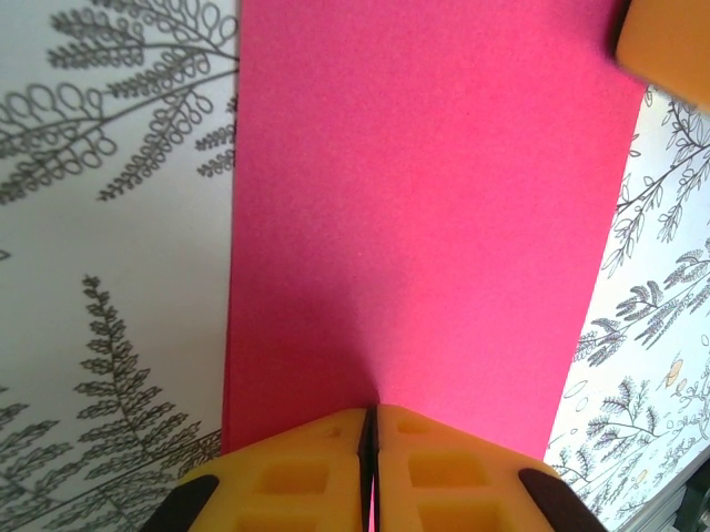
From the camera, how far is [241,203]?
0.062m

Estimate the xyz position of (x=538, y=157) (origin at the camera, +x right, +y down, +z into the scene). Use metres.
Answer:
(0.037, -0.023, 0.089)

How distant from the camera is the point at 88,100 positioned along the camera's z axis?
0.159ft

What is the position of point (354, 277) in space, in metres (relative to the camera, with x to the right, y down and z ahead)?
(-0.001, 0.002, 0.076)

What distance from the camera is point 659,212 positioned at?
0.126 metres

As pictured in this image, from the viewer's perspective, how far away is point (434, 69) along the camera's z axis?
6.9 cm

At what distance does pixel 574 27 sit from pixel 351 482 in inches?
3.53

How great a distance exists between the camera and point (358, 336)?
3.22 inches

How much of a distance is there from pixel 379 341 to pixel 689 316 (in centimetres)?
15.2

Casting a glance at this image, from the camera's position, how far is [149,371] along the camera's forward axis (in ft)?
0.209

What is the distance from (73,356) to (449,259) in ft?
0.213

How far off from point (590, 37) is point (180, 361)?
0.317 ft

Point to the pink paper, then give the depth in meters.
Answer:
(422, 222), 0.079 meters

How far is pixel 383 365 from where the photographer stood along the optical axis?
88 millimetres

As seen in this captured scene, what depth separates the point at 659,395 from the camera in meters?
0.184

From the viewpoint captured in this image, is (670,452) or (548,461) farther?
(670,452)

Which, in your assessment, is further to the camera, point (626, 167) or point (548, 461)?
point (548, 461)

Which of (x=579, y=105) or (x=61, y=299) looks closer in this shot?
(x=61, y=299)
